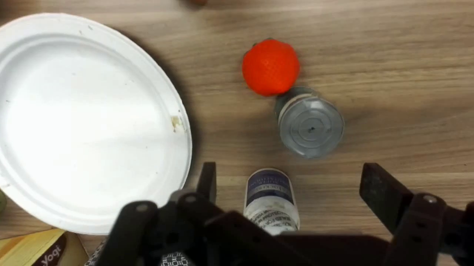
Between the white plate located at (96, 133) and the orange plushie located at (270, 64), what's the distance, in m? 0.188
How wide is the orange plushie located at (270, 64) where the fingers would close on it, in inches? 1.7
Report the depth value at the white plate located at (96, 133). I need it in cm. 27.1
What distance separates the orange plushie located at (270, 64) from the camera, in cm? 19.8
